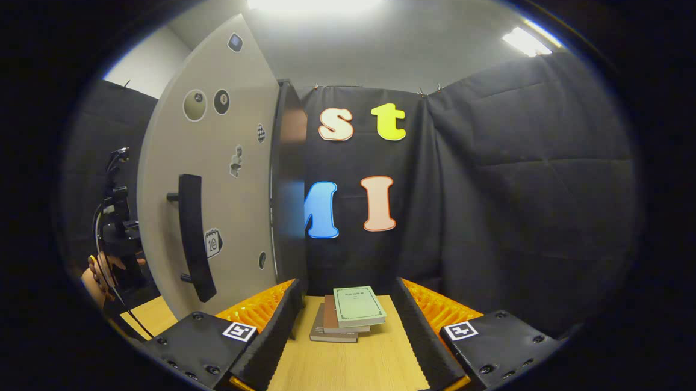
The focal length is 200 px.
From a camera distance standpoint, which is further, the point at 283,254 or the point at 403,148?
the point at 403,148

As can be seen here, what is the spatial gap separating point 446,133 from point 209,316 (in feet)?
3.163

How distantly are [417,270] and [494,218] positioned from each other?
0.463 meters

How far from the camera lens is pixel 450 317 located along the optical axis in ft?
0.237

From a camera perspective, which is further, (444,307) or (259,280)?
(259,280)

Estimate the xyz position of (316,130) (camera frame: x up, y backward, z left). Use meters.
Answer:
(0.362, -0.882, 0.151)

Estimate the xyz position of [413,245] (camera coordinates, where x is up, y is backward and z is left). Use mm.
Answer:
(-265, -838, -314)

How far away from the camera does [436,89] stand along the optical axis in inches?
35.98

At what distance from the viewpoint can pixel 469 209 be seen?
0.651 m

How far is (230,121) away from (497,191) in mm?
795

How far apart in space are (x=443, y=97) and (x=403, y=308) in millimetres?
1034

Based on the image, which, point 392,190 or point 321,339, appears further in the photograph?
point 392,190

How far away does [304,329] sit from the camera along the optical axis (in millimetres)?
524

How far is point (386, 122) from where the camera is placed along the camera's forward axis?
90.1 centimetres

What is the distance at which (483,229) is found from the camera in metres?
0.583

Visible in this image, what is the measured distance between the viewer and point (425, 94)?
0.920m

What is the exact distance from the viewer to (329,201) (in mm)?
864
